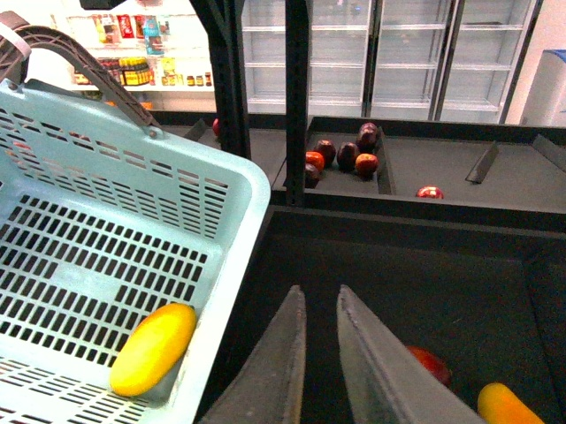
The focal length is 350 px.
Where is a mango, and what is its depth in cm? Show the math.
Position in the image: (153, 349)
Opposite edges: (133, 332), (173, 367)
Size in pixels = √((173 − 133)² + (367 − 332)²) = 53 px
Physical size ≈ 5.9 cm
Depth = focal length × physical size ÷ size in pixels = 350 × 5.9 ÷ 53 = 39.0 cm
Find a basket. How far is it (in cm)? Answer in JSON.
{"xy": [221, 190], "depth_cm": 37.0}
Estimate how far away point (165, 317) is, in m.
0.406
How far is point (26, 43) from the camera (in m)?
0.241
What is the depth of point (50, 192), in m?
0.483
